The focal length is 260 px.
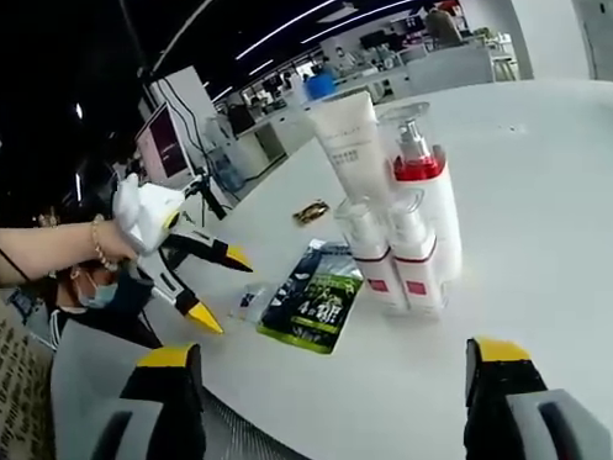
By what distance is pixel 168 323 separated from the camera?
40.7cm

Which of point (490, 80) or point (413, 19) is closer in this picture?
point (490, 80)

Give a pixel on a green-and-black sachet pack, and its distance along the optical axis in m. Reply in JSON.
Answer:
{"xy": [316, 296], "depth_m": 0.290}

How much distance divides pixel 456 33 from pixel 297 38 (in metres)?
3.03

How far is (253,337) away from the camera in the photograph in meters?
0.29

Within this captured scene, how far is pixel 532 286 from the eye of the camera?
16.1 centimetres

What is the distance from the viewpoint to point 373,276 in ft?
0.64

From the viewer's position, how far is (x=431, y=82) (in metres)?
0.95

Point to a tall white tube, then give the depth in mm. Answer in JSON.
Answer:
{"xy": [349, 144], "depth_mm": 197}

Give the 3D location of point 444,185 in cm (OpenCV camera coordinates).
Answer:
(10.1, -3.3, 16.9)

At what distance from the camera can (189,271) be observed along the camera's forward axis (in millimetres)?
537

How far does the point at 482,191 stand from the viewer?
29.1 centimetres

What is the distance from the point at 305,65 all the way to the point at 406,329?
17.796ft

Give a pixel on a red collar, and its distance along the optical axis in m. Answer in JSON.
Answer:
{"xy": [416, 169], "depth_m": 0.169}

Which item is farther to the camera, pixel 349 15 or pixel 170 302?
pixel 349 15

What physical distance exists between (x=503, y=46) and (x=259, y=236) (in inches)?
180.69

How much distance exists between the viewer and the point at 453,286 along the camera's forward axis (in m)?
0.21

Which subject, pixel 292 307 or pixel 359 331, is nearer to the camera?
pixel 359 331

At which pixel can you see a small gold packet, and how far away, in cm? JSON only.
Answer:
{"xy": [310, 215], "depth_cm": 46.7}

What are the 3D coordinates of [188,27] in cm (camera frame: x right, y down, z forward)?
(-174.0, -277.3, 250.2)

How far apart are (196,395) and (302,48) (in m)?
5.57
